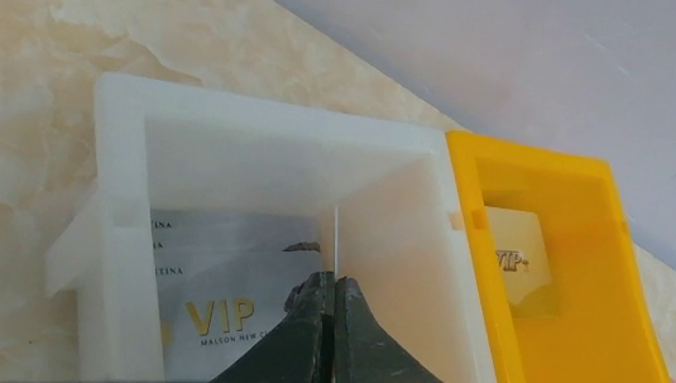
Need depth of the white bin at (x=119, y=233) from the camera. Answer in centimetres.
12.2 centimetres.
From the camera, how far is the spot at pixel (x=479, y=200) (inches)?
7.8 inches.
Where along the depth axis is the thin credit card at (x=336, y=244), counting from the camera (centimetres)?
23.4 centimetres.
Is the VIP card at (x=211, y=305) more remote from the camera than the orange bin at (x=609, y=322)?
No.
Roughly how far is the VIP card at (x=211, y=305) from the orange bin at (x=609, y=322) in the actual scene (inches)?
7.3 inches.
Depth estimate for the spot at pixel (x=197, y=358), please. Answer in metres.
0.189 metres.
